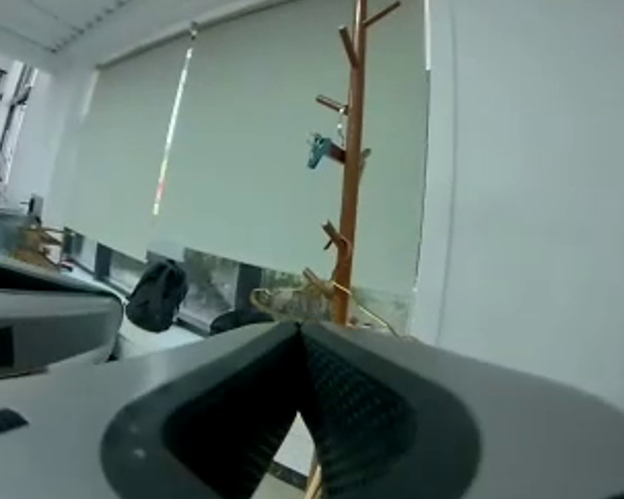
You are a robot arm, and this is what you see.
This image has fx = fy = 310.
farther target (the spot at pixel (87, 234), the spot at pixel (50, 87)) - The spot at pixel (50, 87).
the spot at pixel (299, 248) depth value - 1.53m.
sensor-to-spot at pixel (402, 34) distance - 1.25m.
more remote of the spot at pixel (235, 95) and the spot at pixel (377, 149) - The spot at pixel (235, 95).
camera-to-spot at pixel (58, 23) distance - 2.24m.
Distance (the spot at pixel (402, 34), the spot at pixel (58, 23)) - 3.73m.
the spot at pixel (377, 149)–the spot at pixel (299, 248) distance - 0.60m.
